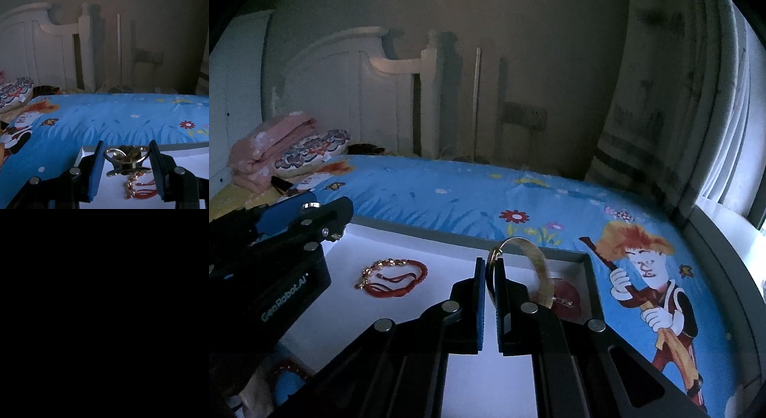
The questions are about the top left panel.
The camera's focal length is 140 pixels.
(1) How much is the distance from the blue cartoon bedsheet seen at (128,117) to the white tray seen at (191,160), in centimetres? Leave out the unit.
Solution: 18.0
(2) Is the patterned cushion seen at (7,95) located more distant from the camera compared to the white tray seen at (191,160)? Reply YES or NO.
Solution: YES
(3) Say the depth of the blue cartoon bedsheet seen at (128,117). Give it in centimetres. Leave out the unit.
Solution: 33.1
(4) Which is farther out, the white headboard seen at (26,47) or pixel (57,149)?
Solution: white headboard seen at (26,47)
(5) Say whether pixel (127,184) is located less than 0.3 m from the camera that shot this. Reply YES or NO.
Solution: YES
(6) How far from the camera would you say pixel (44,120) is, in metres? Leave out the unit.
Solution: 0.343
